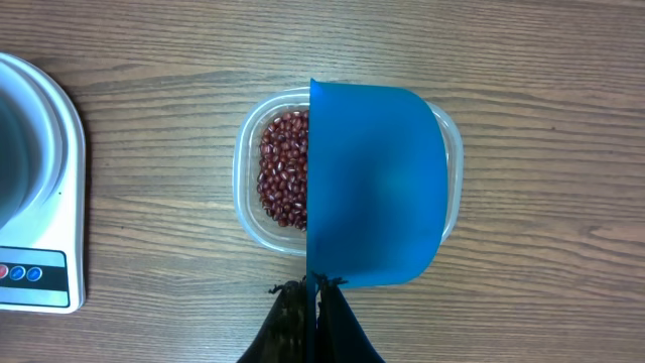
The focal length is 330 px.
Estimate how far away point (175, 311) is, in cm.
30.9
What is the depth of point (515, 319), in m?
0.318
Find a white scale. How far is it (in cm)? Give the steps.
Position in the image: (41, 233)
Endpoints: (42, 72), (42, 312)
Apparent size = 312 − 72 = 240 px
Actual size ≈ 21.0 cm
Depth = focal length × actual size / apparent size = 330 × 21.0 / 240 = 28.9 cm
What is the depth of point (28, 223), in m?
0.276
